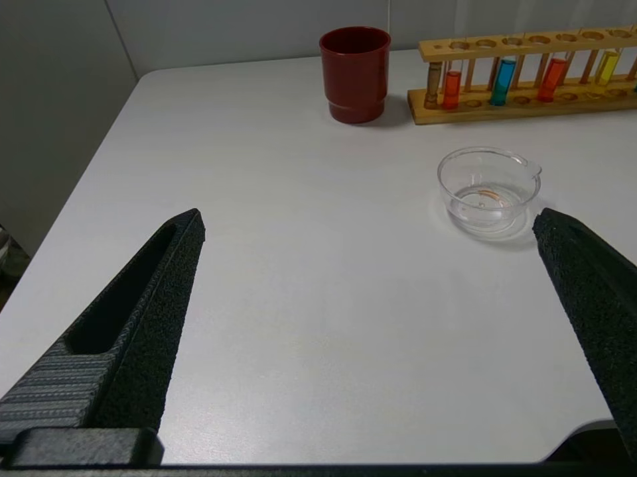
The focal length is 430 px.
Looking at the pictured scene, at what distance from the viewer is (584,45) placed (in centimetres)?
43.8

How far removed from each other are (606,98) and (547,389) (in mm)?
392

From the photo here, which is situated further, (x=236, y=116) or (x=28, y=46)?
(x=28, y=46)

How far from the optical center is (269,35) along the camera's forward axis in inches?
25.91

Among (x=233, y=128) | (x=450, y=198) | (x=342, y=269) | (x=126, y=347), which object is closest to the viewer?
(x=126, y=347)

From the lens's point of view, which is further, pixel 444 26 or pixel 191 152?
pixel 444 26

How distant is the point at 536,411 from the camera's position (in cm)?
26.6

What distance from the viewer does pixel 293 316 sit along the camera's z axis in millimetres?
338

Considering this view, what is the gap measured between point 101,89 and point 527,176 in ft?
2.212

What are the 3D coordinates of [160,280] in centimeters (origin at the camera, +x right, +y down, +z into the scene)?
(-3.4, 0.9, 9.3)

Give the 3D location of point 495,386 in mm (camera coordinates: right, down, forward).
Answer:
(118, 99, 281)

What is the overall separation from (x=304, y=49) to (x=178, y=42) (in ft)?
0.639

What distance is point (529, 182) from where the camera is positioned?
1.308ft

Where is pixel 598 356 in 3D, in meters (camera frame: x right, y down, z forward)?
(0.062, 0.026, 0.091)

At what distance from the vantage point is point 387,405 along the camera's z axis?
0.921 feet

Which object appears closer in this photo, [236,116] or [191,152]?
[191,152]

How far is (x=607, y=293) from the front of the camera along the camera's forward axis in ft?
0.288

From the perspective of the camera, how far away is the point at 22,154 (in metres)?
0.821

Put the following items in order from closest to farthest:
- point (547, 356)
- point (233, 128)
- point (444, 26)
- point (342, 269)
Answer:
1. point (547, 356)
2. point (342, 269)
3. point (233, 128)
4. point (444, 26)

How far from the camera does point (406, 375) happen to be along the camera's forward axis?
293mm

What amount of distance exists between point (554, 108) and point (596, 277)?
48.7cm

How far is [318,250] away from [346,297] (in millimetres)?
57

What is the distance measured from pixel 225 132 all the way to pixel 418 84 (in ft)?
0.878
